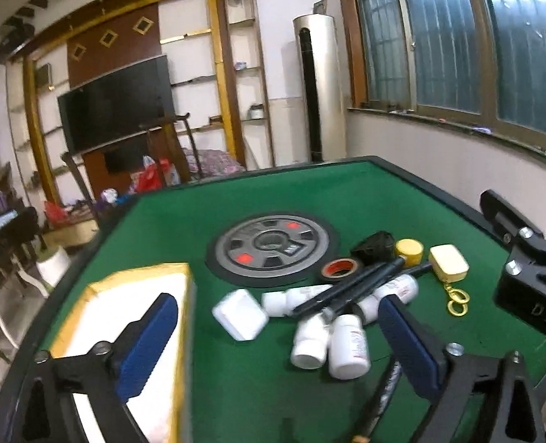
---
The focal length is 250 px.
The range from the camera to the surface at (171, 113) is 1.916 m.
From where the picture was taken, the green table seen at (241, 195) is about 0.640 m away.
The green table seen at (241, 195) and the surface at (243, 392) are 0.504 m apart.
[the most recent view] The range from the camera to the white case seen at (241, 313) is 0.241 m.
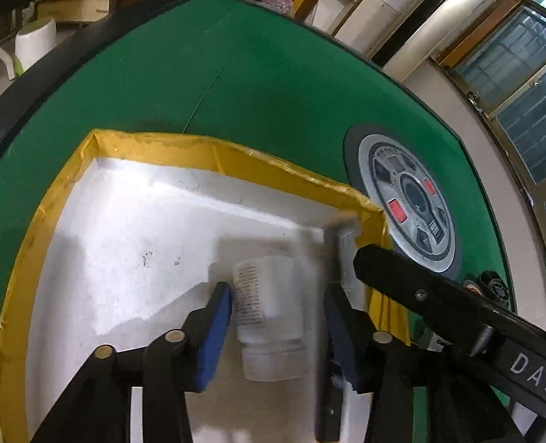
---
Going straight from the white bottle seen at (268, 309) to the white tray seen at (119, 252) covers 0.077 m.
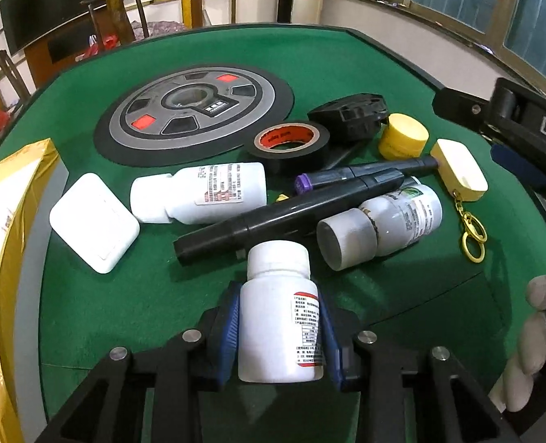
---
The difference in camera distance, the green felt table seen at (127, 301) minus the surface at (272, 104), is -0.118 m.
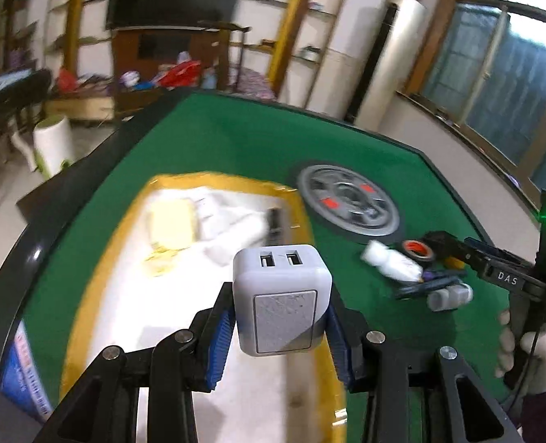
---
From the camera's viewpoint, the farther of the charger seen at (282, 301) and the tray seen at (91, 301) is the tray.
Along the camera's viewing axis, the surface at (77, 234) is 0.223 m out.
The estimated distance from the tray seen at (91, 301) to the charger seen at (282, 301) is 0.167 m.
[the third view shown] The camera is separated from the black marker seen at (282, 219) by 0.125 m.
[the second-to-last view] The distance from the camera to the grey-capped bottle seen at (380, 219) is 0.124 m.
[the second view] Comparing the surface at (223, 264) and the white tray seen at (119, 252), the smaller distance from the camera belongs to the white tray seen at (119, 252).
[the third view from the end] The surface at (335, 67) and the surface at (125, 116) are 0.347 m apart.
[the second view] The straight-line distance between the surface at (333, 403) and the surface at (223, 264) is 0.101 m.
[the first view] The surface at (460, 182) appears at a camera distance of 1.013 m.
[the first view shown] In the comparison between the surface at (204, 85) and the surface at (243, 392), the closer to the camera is the surface at (243, 392).
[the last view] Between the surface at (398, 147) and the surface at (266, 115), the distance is 0.467 m.
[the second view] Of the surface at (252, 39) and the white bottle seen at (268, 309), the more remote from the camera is the surface at (252, 39).
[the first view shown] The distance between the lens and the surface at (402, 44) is 1.246 m.
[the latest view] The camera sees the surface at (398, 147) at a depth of 0.753 m.
